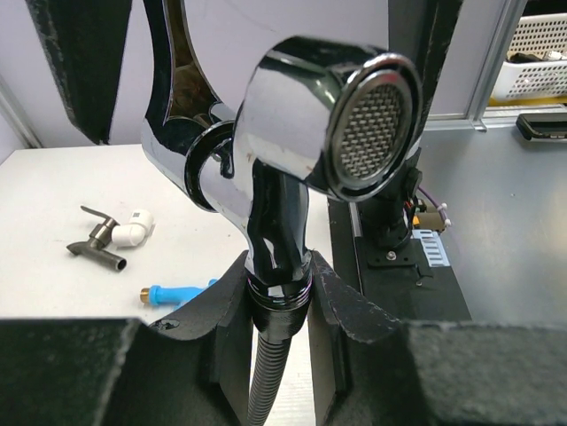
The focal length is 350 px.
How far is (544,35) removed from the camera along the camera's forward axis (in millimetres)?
771

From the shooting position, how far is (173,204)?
2.049 feet

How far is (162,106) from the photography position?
10.5cm

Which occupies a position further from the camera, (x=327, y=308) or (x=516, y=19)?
(x=516, y=19)

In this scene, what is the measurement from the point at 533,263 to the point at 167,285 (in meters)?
0.528

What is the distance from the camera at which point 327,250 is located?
0.533 m

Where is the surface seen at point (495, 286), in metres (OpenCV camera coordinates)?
(0.287, 0.092, 0.469)

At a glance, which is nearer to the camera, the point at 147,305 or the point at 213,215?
the point at 147,305

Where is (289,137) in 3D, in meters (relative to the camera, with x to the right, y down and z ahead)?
(0.001, -0.015, 0.064)

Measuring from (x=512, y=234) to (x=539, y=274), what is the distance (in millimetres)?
74

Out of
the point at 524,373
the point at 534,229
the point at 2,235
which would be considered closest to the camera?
the point at 524,373

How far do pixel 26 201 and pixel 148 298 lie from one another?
0.388 metres

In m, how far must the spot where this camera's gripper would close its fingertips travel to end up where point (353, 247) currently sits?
0.402

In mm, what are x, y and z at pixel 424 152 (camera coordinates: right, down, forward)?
(277, -131, 688)

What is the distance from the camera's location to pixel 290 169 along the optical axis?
68 mm

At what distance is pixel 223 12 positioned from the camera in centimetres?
63.3

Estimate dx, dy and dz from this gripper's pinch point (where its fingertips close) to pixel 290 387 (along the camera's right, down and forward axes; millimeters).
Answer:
(7, 176, 247)

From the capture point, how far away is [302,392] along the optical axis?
0.392m

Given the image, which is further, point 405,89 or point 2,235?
point 2,235

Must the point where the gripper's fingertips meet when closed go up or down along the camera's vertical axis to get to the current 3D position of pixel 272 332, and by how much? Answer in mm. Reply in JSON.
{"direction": "down", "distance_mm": 21}

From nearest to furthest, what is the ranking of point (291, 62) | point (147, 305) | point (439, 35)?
point (291, 62) < point (439, 35) < point (147, 305)

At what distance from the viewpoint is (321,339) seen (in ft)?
0.289

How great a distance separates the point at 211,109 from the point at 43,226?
0.643 metres

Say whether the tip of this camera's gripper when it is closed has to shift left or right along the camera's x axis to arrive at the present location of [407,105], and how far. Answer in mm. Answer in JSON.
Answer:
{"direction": "right", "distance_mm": 25}

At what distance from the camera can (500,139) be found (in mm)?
699

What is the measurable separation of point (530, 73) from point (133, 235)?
848 millimetres
